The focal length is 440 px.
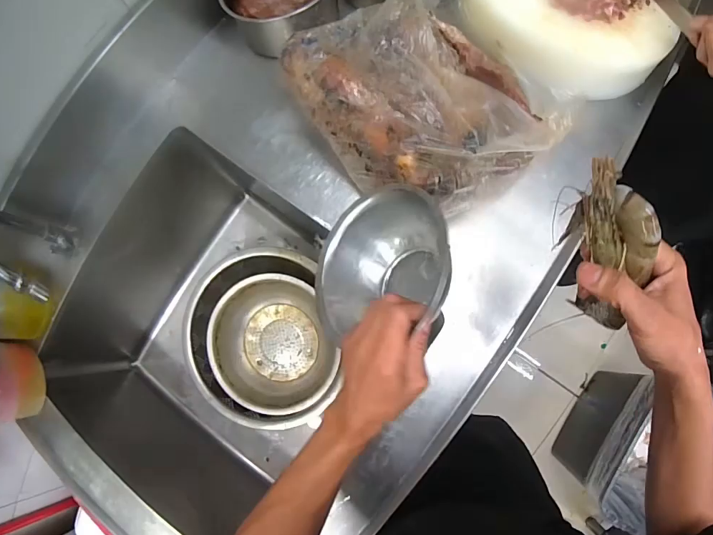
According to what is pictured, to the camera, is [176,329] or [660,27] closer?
[660,27]

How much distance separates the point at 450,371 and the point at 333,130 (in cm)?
32.7

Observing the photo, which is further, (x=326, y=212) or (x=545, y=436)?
(x=545, y=436)

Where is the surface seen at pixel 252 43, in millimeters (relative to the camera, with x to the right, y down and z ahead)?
(-169, -346, 608)

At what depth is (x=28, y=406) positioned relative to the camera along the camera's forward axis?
0.534 meters

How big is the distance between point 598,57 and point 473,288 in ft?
1.186

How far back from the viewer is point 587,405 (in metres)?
1.100

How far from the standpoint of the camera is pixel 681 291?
239 millimetres

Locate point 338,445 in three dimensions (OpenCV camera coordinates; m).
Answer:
(-0.019, 0.159, 0.371)

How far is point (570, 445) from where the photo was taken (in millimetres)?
1091

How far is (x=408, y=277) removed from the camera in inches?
19.80

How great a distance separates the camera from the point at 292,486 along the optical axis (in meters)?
0.361

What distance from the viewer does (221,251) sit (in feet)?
3.009

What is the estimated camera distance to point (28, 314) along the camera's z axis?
53.6 cm

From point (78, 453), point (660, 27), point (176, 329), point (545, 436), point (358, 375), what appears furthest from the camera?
point (545, 436)

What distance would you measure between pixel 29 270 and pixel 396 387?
1.811ft

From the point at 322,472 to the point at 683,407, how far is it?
1.000 feet

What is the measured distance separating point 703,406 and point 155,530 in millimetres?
691

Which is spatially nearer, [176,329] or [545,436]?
[176,329]

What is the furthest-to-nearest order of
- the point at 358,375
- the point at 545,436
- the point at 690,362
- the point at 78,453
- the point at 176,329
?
the point at 545,436
the point at 176,329
the point at 78,453
the point at 358,375
the point at 690,362

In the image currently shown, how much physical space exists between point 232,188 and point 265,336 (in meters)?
0.321

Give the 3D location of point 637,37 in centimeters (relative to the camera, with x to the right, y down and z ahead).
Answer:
(38.3, -32.8, 46.0)

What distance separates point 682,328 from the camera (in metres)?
0.228
